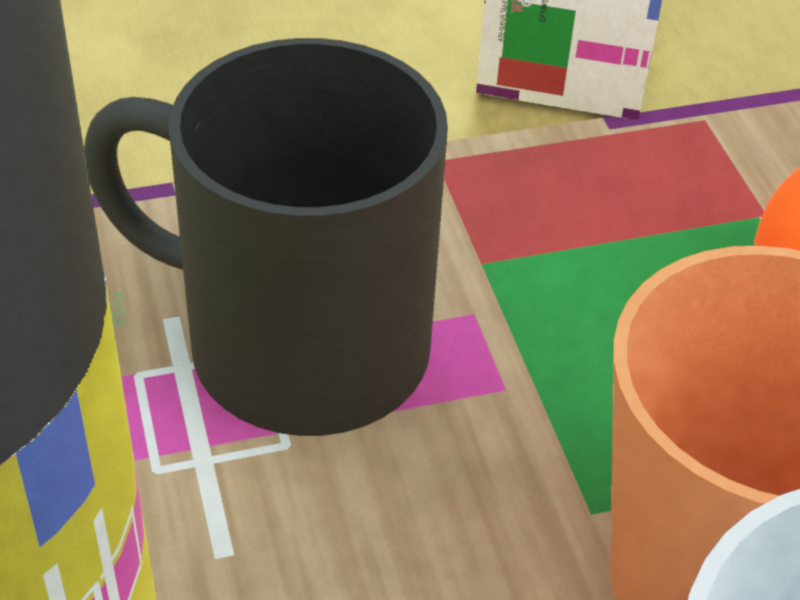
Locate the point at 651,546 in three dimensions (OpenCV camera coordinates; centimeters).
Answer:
(6.1, 5.9, 34.6)

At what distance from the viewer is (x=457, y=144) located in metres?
0.522

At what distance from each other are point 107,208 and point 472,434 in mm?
131

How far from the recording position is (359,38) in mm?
565

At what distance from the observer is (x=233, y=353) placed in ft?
1.342

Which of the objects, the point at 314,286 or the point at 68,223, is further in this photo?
the point at 314,286

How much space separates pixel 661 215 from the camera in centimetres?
49.9

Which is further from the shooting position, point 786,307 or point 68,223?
point 786,307

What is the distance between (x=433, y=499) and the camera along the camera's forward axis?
0.412 meters

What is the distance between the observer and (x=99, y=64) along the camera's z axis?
0.548m

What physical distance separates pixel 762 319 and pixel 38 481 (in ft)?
0.672

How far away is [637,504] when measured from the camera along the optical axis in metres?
0.341

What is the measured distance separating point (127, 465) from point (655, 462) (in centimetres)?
11.8

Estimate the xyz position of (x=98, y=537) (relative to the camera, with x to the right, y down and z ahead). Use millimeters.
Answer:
(-55, 43, 262)

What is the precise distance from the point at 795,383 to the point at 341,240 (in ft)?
0.410

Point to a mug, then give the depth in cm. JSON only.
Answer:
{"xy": [288, 275], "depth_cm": 37.8}

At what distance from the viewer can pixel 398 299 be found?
0.399 metres
